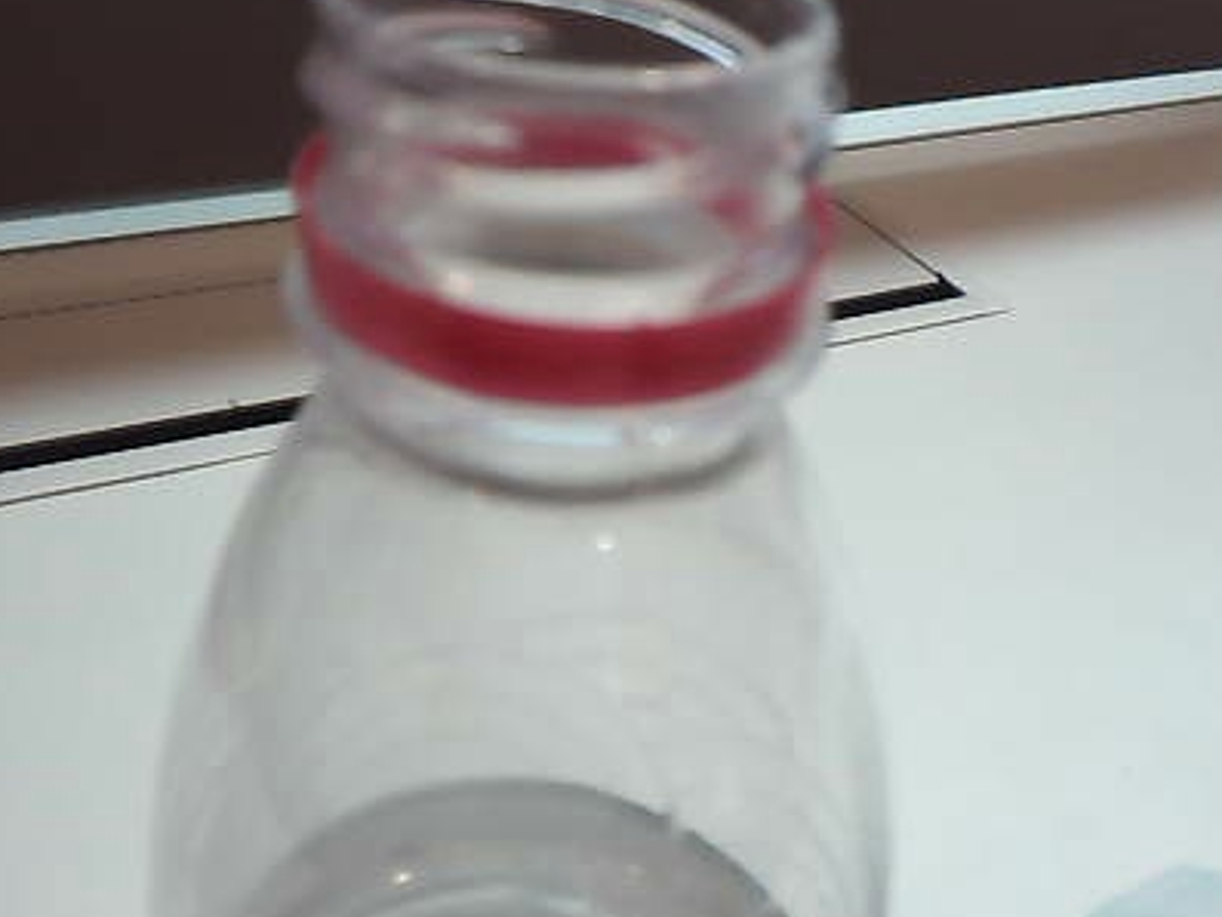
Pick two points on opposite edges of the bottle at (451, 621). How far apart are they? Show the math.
Real span ≈ 17.3 cm
Edges: (204, 621), (838, 621)
Span in pixels = 838 − 204 = 634 px
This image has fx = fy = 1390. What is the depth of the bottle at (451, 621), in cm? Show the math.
Depth = focal length × real span ÷ span in pixels = 1390 × 17.3 ÷ 634 = 37.9 cm
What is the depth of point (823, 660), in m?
0.379
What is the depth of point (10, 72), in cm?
46.0
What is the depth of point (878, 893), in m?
0.317
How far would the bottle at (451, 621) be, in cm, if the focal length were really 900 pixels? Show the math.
Depth = focal length × real span ÷ span in pixels = 900 × 17.3 ÷ 634 = 24.6 cm
